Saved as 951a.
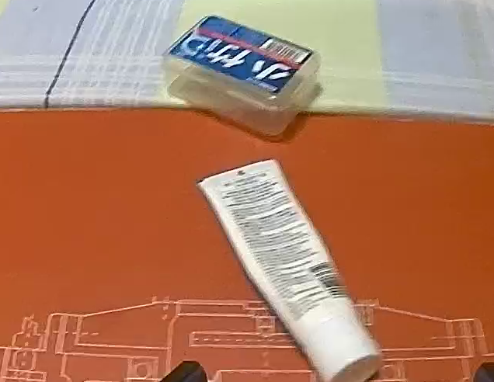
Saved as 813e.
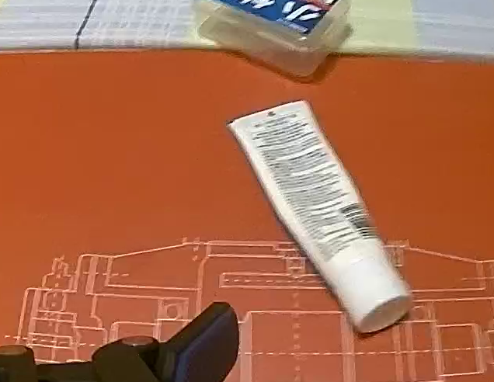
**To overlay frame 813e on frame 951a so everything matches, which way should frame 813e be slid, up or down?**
down

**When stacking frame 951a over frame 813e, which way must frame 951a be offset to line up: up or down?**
up

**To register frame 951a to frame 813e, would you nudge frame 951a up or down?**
up

